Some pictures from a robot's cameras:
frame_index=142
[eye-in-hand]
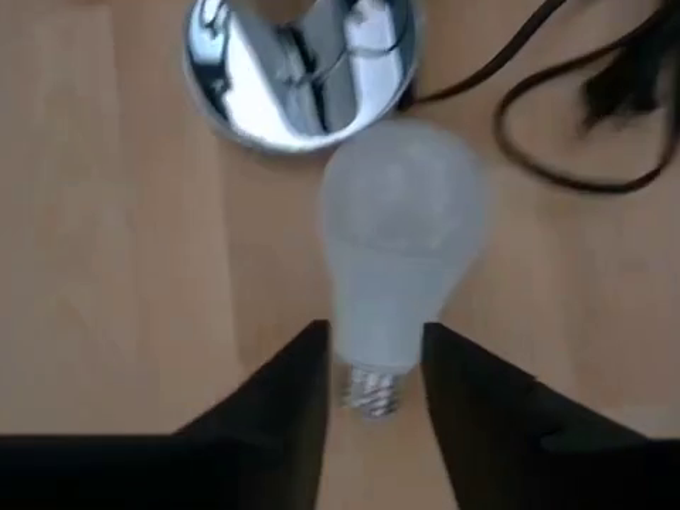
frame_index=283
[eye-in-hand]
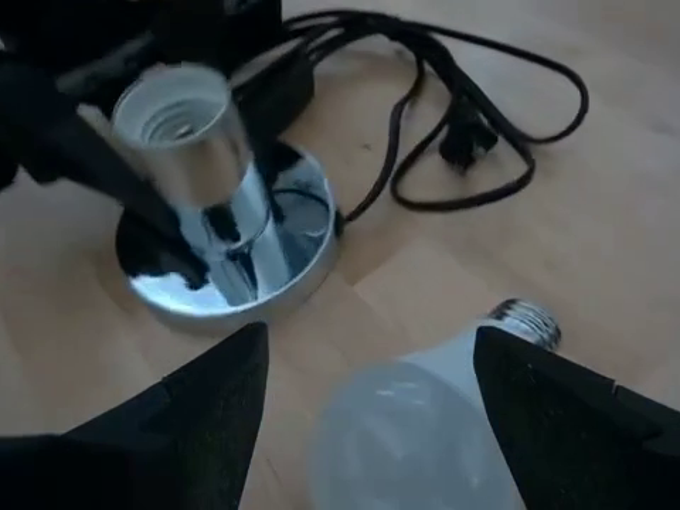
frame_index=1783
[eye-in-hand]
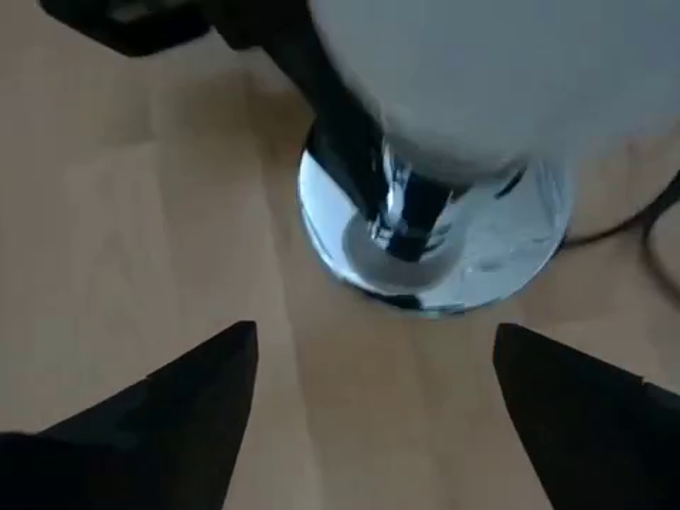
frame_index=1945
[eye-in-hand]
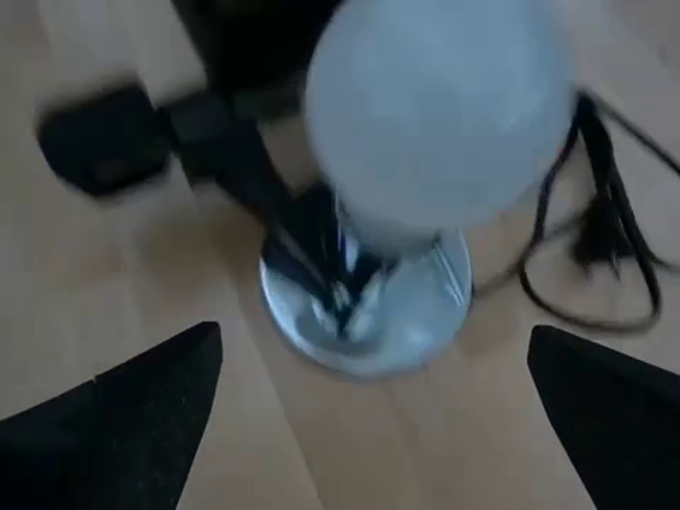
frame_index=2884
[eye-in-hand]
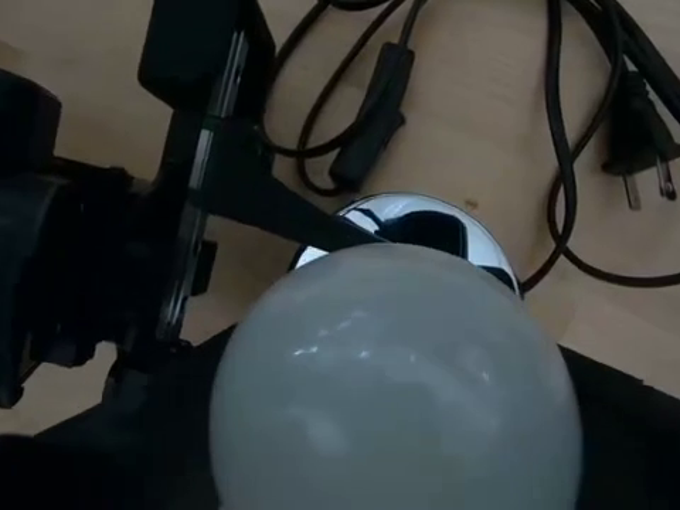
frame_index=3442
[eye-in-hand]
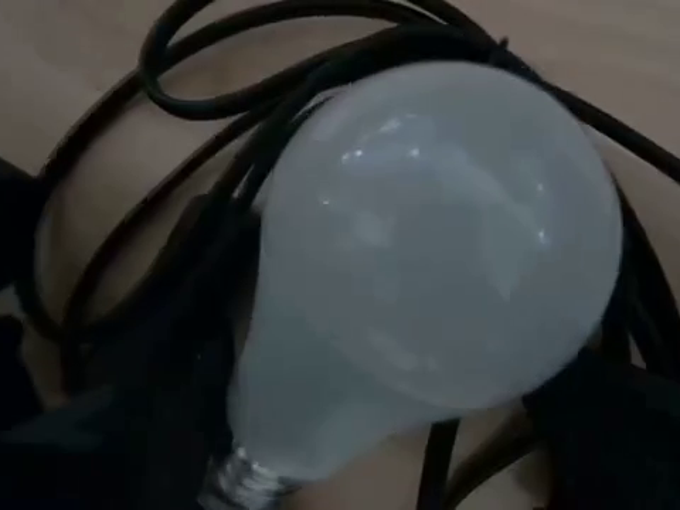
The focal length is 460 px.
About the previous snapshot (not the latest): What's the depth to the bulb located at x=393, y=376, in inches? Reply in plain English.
Around 2.5 in.
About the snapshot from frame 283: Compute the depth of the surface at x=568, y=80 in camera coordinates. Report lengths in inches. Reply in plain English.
Roughly 10.2 in.
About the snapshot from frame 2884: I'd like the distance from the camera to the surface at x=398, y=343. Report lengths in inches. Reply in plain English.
Roughly 2.5 in.
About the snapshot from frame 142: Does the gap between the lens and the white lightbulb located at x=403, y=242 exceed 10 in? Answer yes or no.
no
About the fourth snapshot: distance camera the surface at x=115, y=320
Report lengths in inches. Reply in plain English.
Estimated at 8.4 in.
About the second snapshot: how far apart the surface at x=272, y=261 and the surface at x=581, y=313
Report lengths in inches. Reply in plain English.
Somewhere around 5.0 in.
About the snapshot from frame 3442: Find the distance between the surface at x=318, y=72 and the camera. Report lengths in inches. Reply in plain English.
Depth: 4.1 in.
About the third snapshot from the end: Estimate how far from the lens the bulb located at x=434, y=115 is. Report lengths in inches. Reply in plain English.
About 3.6 in.
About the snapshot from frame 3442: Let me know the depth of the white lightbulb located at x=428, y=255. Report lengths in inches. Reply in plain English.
2.6 in, roughly.
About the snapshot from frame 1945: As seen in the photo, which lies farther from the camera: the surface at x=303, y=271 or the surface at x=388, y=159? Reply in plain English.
I'd go with the surface at x=303, y=271.
